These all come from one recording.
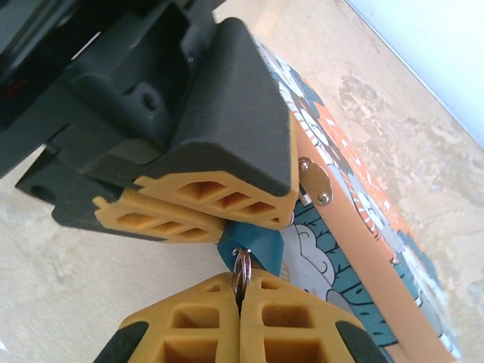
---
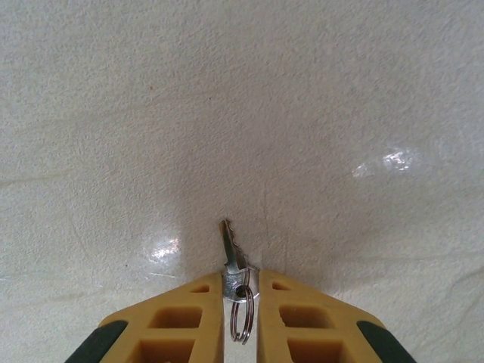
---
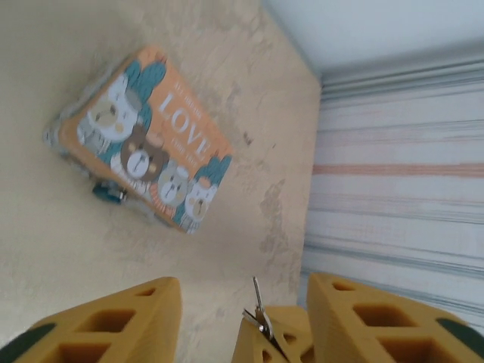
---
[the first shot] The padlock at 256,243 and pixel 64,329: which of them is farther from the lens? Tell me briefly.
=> The farther one is pixel 64,329.
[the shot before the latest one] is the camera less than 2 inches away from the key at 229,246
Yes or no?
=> no
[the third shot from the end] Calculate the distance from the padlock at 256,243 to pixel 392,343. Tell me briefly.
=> About 2.8 inches apart.
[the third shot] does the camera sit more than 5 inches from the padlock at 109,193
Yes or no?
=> yes
